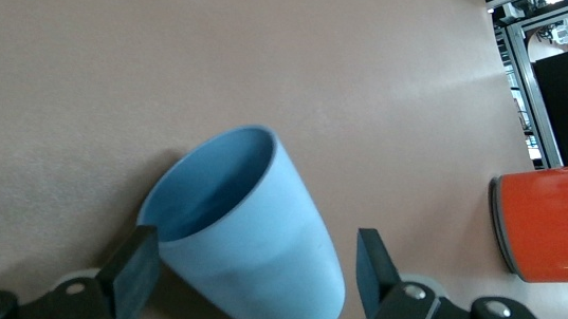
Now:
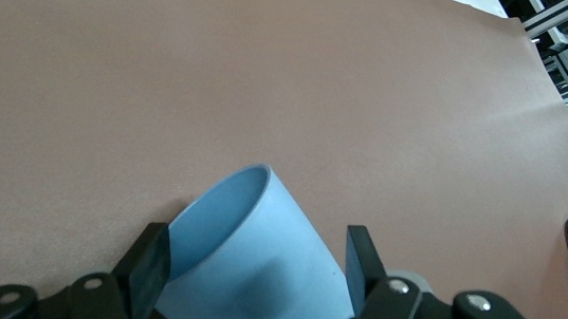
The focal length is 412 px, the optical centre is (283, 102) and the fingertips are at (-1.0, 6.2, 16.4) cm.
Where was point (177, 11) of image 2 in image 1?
out of view
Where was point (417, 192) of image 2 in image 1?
[380, 147]
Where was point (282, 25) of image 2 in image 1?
out of view
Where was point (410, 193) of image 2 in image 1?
[374, 147]
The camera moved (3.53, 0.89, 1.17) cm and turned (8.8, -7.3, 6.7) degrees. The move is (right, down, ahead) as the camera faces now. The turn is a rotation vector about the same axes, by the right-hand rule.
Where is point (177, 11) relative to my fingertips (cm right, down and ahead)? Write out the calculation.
Match in image 1: out of view, so can't triangulate
Depth ≈ 29.1 cm
Right of the camera = (x - centre x) × depth / focal length = (177 - 283) × 29.1 / 412 = -7.5 cm
Down from the camera = (y - centre y) × depth / focal length = (11 - 102) × 29.1 / 412 = -6.4 cm
Offset = (right, down, depth) - fingertips = (-7.5, -6.4, 29.1) - (-1.0, 6.2, 16.4) = (-6.5, -12.6, 12.7) cm
Is that point where the fingertips would close? no
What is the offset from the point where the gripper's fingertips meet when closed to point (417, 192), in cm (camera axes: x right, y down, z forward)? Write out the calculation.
Match in image 1: (380, 147)
Lens distortion: small
Without the rotation = (380, 147) rotated by (-8.8, 7.3, -6.7) degrees = (450, 200)
Disparity in x = 450 - 417 = 33 px
Pixels from centre = 450 - 283 = 167 px
Depth = (focal length × move right - pixels from centre × move ahead) / disparity = (412 × 3.53 - 167 × 1.17) / 33 = (1454.36 - 195.39) / 33 = 1258.97 / 33 = 38.2 cm
Right of the camera = (x - centre x) × depth / focal length = (417 - 283) × 38.2 / 412 = 12.4 cm
Down from the camera = (y - centre y) × depth / focal length = (192 - 102) × 38.2 / 412 = 8.3 cm
Offset = (right, down, depth) - fingertips = (12.4, 8.3, 38.2) - (-1.0, 6.2, 16.4) = (13.4, 2.1, 21.8) cm
Is that point where the fingertips would close? no
